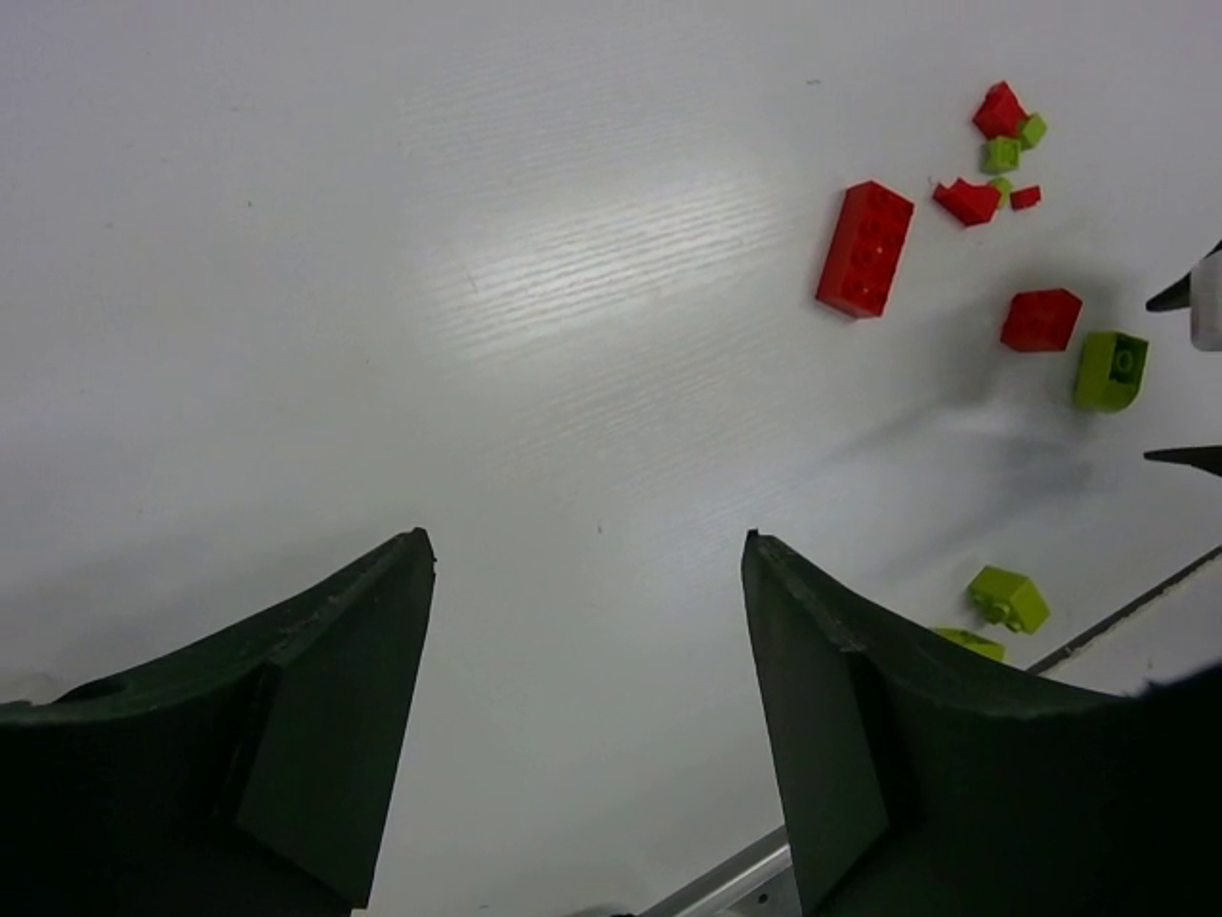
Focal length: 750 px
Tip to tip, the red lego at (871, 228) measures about 6.6 centimetres.
